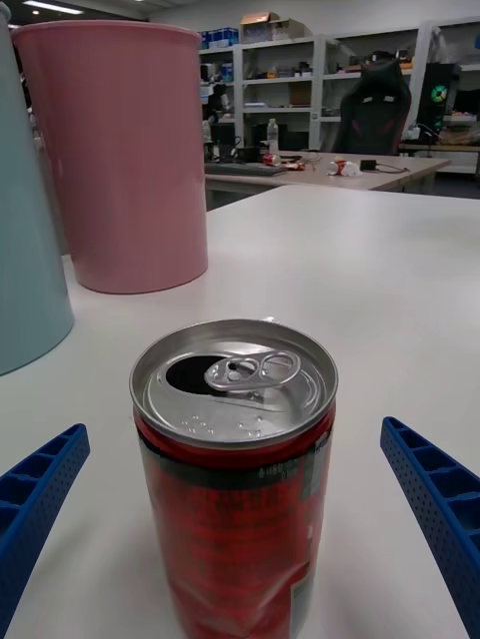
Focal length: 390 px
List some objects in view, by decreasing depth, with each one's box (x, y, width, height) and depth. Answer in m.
- metal storage shelf: [198, 45, 40, 11], 6.658 m
- cardboard box: [289, 83, 23, 24], 6.426 m
- metal storage shelf: [242, 76, 71, 10], 6.376 m
- cardboard box: [241, 12, 38, 32], 6.311 m
- metal storage shelf: [319, 116, 22, 7], 6.299 m
- cardboard box: [270, 18, 41, 23], 5.998 m
- metal storage shelf: [239, 36, 75, 14], 5.982 m
- metal storage shelf: [323, 69, 90, 12], 5.517 m
- black computer tower: [417, 63, 43, 81], 3.012 m
- black gaming chair: [333, 60, 78, 95], 2.827 m
- clear plastic bottle: [267, 119, 12, 36], 2.293 m
- red soda can: [263, 154, 19, 13], 1.974 m
- black keyboard: [205, 163, 83, 14], 1.765 m
- pink plastic bin: [13, 21, 194, 272], 0.311 m
- light blue plastic bin: [0, 2, 74, 372], 0.286 m
- red soda can: [130, 320, 208, 319], 0.087 m

